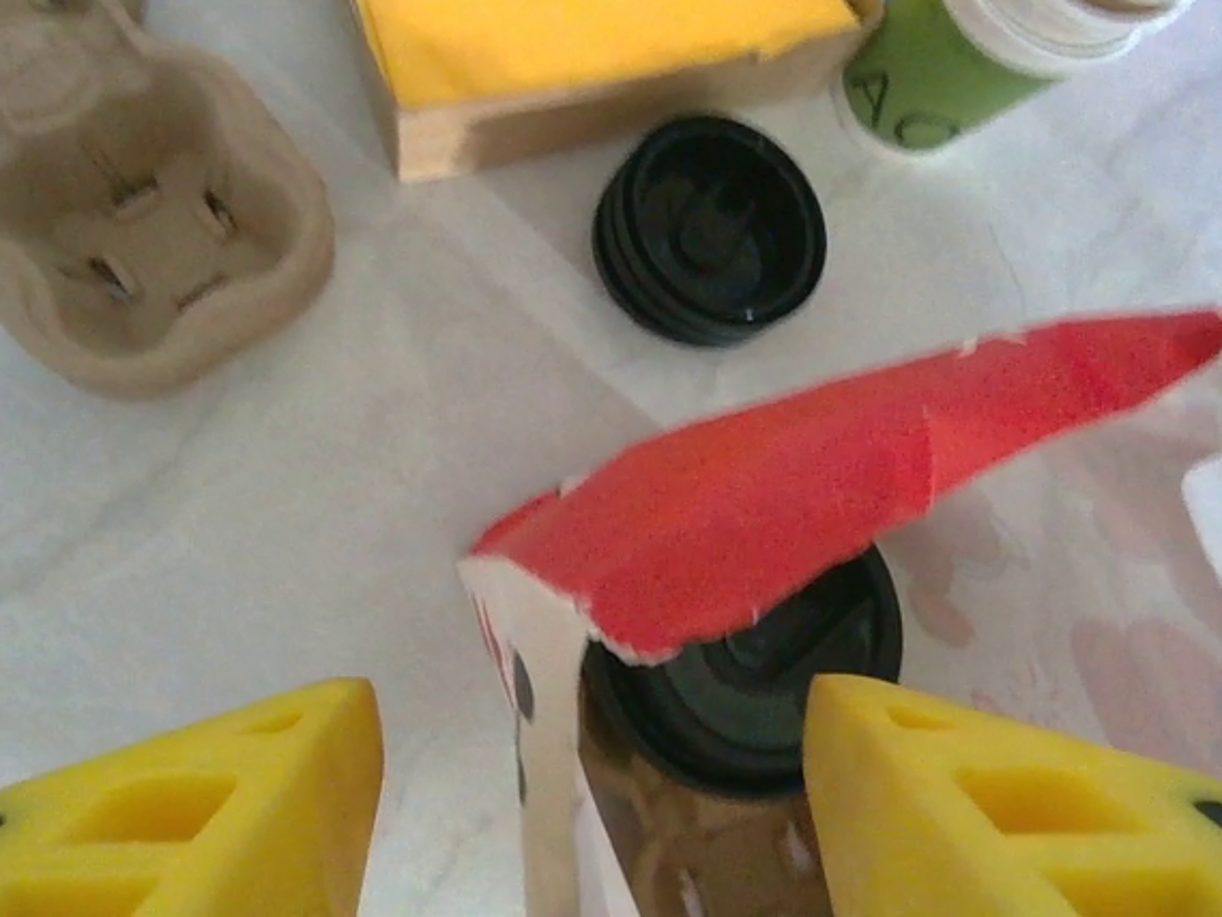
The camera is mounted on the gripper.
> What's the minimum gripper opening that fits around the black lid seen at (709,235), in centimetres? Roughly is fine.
9 centimetres, roughly.
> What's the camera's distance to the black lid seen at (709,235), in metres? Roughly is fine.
0.34 metres or so.
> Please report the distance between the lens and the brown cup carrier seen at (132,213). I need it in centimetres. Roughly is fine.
30 centimetres from the camera.
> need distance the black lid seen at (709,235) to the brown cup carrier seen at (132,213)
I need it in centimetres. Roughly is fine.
Around 22 centimetres.
